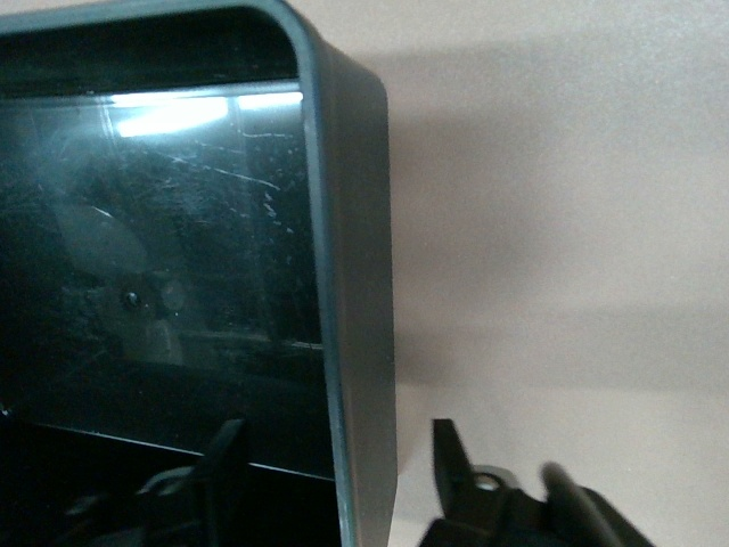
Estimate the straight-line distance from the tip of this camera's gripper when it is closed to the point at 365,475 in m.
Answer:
0.035

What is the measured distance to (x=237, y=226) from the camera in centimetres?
21.2

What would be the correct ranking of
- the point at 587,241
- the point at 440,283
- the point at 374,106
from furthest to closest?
1. the point at 440,283
2. the point at 587,241
3. the point at 374,106

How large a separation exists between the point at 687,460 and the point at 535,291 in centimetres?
10.8

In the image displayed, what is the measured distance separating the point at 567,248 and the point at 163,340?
0.219 m

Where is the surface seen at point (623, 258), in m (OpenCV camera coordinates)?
(0.103, -0.007, 0.176)

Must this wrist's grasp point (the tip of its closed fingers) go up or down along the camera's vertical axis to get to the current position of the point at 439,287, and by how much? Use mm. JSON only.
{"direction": "up", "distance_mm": 54}

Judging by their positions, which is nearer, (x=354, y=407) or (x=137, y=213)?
(x=354, y=407)

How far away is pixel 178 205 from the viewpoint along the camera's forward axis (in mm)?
217

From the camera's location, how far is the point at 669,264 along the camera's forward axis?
17.2cm

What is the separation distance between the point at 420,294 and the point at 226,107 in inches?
4.71

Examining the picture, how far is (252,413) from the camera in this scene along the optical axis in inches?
10.07

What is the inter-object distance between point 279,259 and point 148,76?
9.2cm

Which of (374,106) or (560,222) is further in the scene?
(560,222)

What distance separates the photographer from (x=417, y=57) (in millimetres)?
169

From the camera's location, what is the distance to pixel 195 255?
0.226m

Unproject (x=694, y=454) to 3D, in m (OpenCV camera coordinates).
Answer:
(0.149, 0.081, 0.199)

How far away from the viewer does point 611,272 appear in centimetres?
17.9

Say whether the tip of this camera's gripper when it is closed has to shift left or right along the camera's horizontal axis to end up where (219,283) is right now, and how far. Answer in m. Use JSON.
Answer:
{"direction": "left", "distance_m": 0.066}

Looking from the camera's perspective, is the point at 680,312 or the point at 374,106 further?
the point at 680,312

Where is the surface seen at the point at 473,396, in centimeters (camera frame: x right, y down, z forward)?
(5.2, 6.0, 21.8)

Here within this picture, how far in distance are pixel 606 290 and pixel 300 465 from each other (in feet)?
0.629

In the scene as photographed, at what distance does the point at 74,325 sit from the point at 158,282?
0.258ft

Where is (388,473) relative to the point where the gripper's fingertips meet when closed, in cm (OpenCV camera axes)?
(2.0, 2.8, 3.1)

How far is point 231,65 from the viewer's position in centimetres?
14.7

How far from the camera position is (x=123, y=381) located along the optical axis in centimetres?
27.7

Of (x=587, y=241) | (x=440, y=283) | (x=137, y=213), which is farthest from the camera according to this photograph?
(x=137, y=213)
